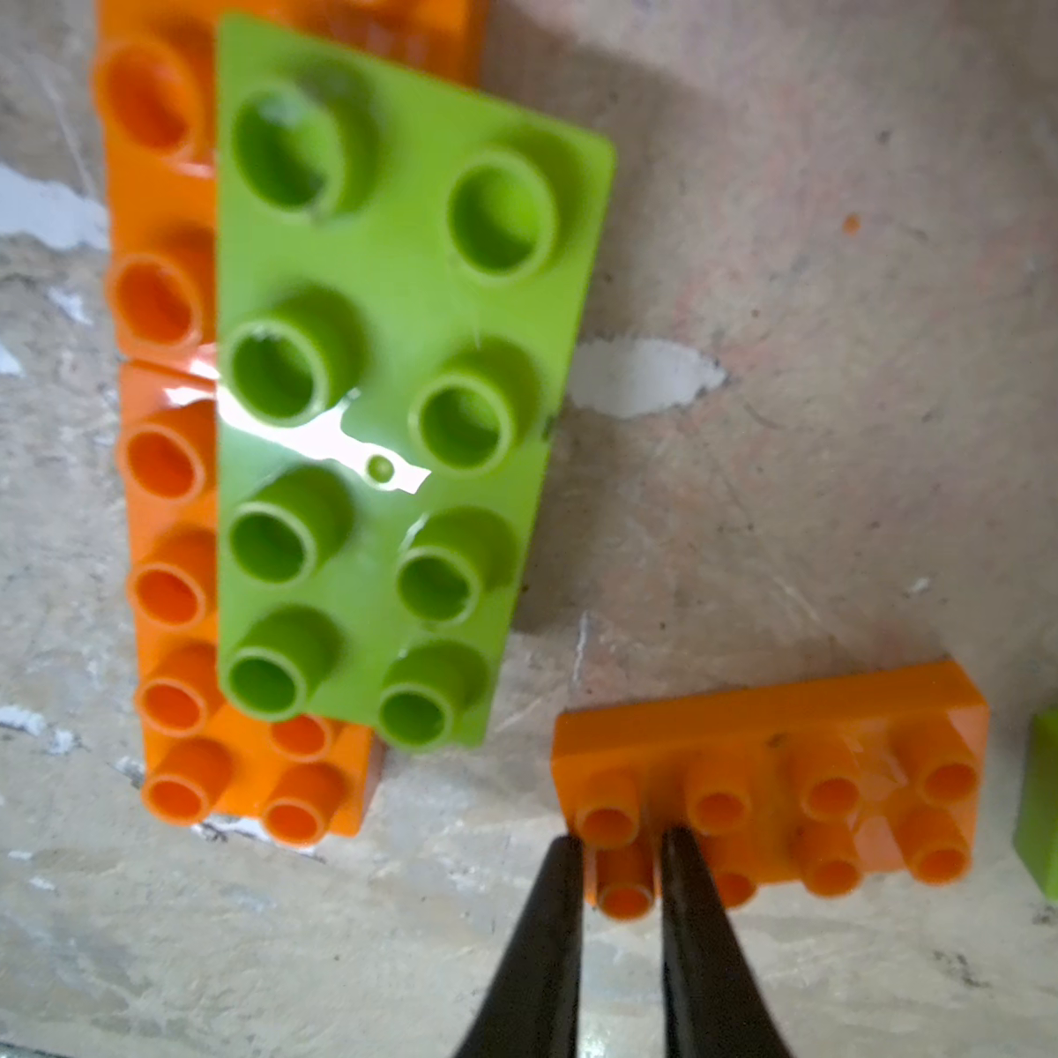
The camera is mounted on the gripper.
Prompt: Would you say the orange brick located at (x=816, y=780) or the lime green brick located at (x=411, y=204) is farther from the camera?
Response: The orange brick

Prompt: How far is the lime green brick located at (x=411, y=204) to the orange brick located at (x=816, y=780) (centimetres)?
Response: 8.2 cm

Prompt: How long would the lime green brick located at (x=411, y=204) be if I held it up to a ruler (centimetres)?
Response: 6.0 cm

